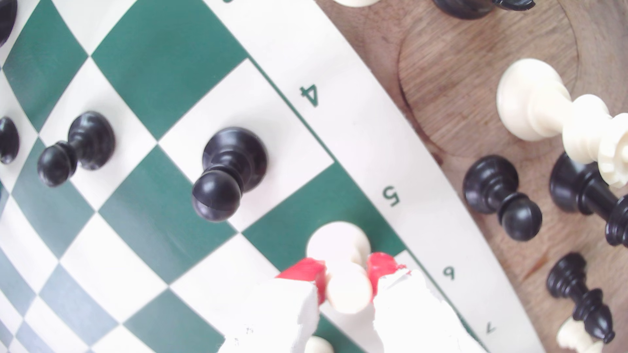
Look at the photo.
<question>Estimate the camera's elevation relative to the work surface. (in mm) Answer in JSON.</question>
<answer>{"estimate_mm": 106}</answer>
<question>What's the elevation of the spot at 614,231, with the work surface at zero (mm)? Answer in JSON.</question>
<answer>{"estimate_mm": 35}</answer>
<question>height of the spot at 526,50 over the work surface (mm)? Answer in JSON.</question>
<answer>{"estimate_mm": 0}</answer>
